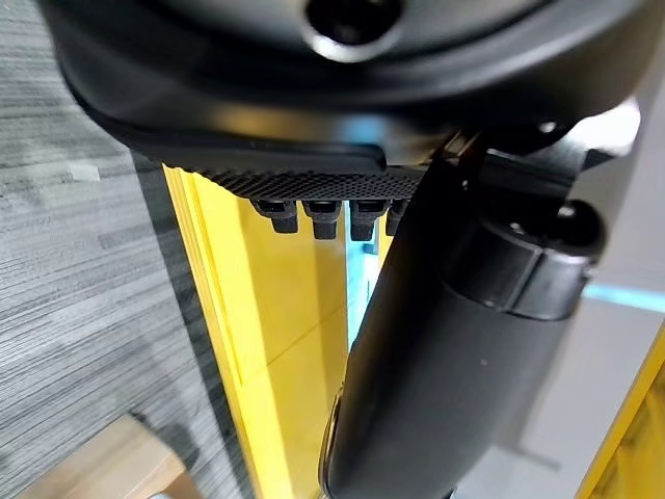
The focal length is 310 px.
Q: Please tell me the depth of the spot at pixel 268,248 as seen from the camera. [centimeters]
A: I'd estimate 66.3 centimeters.
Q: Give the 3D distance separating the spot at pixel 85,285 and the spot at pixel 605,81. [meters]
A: approx 0.771 meters
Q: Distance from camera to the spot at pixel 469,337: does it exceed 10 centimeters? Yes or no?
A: no
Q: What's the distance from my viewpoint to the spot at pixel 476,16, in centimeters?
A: Roughly 3.9 centimeters.
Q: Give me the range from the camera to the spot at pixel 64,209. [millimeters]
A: Approximately 548 millimeters.
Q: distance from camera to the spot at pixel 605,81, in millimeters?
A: Approximately 46 millimeters.
